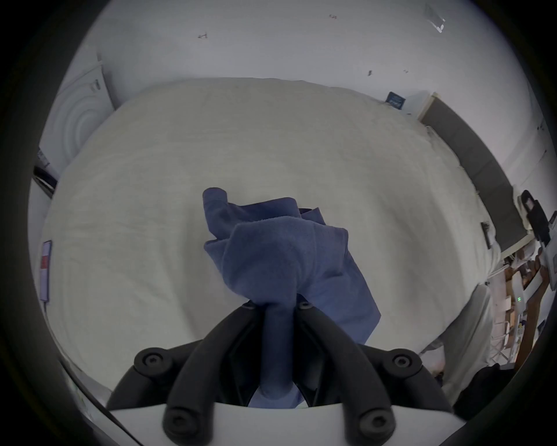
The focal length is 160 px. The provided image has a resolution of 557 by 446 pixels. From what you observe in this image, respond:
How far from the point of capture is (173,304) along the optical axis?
0.177 m

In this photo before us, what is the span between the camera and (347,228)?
269mm

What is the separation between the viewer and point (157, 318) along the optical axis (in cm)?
16.2

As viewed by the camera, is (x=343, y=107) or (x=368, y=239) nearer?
(x=368, y=239)

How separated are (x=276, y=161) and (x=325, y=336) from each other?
1.009 feet

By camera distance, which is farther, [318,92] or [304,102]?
[318,92]

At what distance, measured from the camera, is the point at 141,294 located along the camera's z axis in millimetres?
170

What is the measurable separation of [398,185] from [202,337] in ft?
1.694

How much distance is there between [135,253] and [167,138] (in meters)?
0.286

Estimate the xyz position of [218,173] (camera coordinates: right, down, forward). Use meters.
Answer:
(-0.111, -0.092, 0.279)

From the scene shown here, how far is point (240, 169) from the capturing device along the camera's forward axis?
0.949 ft

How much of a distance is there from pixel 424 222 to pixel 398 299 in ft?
0.760

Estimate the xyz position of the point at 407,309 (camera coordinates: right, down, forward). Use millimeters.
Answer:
(238, 160, 216)

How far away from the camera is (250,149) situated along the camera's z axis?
318 millimetres

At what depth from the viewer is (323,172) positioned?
319mm

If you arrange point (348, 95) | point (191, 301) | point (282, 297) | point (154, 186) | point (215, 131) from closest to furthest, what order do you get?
1. point (282, 297)
2. point (191, 301)
3. point (154, 186)
4. point (215, 131)
5. point (348, 95)

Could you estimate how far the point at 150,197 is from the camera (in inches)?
9.32

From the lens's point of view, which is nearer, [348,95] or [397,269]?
[397,269]

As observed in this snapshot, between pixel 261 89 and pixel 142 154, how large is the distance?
52.2cm

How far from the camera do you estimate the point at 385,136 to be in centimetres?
47.2

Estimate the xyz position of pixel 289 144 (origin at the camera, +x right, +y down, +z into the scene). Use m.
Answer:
(0.024, -0.180, 0.345)

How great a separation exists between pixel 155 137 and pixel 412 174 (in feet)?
2.443

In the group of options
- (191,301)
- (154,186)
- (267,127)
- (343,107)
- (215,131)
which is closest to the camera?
(191,301)
